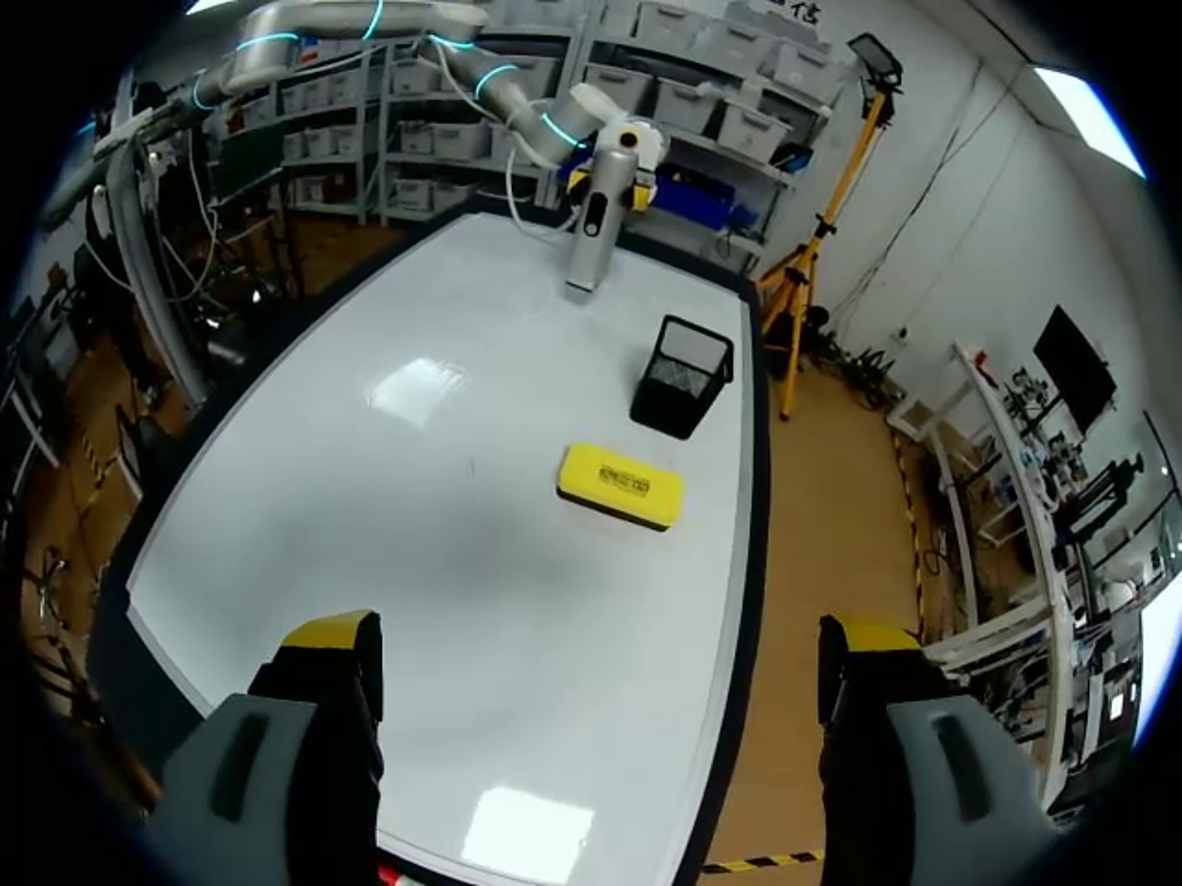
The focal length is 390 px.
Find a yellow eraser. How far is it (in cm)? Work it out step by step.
Location: (604, 480)
Opposite edges: (561, 465), (680, 507)
Size in pixels = √((680 - 561)² + (507 - 465)²) = 126 px
Real size ≈ 11.0 cm
Distance from the camera = focal length × real size / size in pixels = 390 × 11.0 / 126 = 34.0 cm
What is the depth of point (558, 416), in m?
0.40
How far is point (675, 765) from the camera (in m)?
0.23
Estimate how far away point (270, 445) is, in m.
0.29
